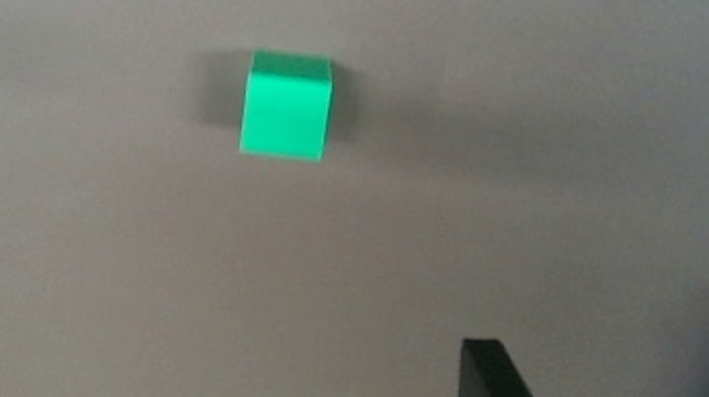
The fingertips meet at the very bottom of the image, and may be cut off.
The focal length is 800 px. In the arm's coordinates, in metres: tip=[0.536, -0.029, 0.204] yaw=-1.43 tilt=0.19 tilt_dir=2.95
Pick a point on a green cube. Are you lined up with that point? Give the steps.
Green cube: at (285, 107)
Spot straight below the gripper: (277, 130)
Offset right in the picture ≈ 0.004 m
Offset up in the picture ≈ 0.011 m
Picture right, in the arm's axes = (cos(yaw), sin(yaw)) = (cos(-1.43), sin(-1.43)) = (0.140, -0.990)
Picture up, in the arm's axes = (-sin(yaw), cos(yaw)) = (0.990, 0.140)
Move = offset right × picture right + offset up × picture up = 0.004 × (0.140, -0.990) + 0.011 × (0.990, 0.140) = (0.011, -0.002) m
Goal = tip + move = (0.536, -0.029) + (0.011, -0.002) = (0.547, -0.031) m
Length of the move = √(0.011² + (-0.002)²) = 0.011 m
Lined up (within 0.02 m)? 0.011 < 0.02, so yes
